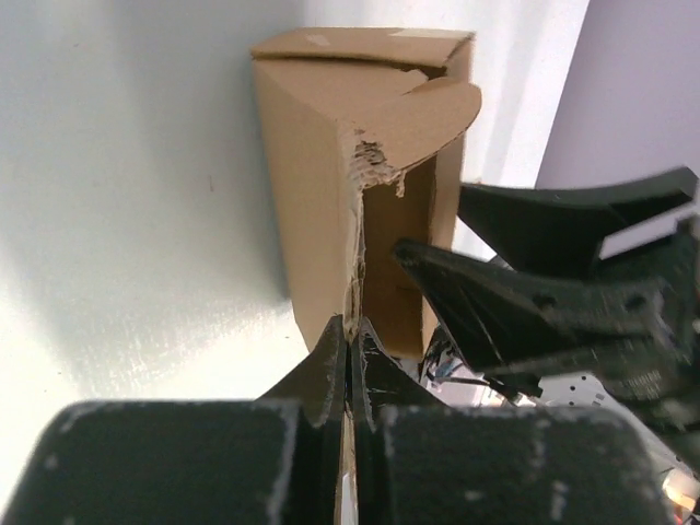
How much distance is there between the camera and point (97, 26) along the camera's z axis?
0.520 ft

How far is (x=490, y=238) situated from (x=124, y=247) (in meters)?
0.197

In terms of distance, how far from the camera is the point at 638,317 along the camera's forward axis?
15.7cm

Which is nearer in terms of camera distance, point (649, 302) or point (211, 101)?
point (649, 302)

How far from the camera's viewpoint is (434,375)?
23.89 inches

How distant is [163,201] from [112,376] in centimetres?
9.2

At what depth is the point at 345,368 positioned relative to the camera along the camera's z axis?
10.1 centimetres

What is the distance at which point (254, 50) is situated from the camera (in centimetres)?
20.3

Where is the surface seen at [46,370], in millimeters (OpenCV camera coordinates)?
(-132, 51, 190)

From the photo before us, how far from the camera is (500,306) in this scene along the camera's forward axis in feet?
0.661

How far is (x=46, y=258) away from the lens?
17.3 cm

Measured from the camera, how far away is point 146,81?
7.00 inches

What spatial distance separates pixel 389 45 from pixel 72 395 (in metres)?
0.214

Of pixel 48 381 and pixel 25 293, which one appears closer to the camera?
pixel 25 293

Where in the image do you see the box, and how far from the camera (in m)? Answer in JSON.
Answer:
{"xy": [312, 176], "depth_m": 0.176}

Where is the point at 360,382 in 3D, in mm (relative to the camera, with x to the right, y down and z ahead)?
(2, 26, 90)

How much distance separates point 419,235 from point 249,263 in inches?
4.04

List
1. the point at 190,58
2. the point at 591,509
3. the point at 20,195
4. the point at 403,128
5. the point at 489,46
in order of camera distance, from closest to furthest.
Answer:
the point at 591,509
the point at 403,128
the point at 20,195
the point at 190,58
the point at 489,46
